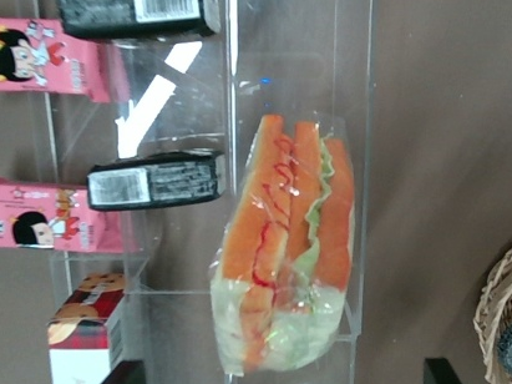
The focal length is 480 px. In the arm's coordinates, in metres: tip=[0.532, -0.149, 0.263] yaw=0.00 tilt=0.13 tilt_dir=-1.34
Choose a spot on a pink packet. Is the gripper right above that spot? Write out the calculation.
Pink packet: pixel (5, 213)
Spot straight below the gripper: (292, 311)
Offset right in the picture ~ -0.212 m
Offset up in the picture ~ -0.002 m
Picture right, in the arm's axes = (cos(yaw), sin(yaw)) = (cos(0.00), sin(0.00)) = (1.000, 0.000)
Picture up, in the arm's axes = (-sin(yaw), cos(yaw)) = (0.000, 1.000)
Move = offset right * picture right + offset up * picture up = -0.212 * (1.000, 0.000) + (-0.002) * (0.000, 1.000) = (-0.212, -0.002) m
Target = tip + move = (0.532, -0.149) + (-0.212, -0.002) = (0.320, -0.151) m
Length of the move = sqrt((-0.212)**2 + (-0.002)**2) = 0.212 m
Lined up (within 0.02 m)? 0.212 >= 0.02, so no
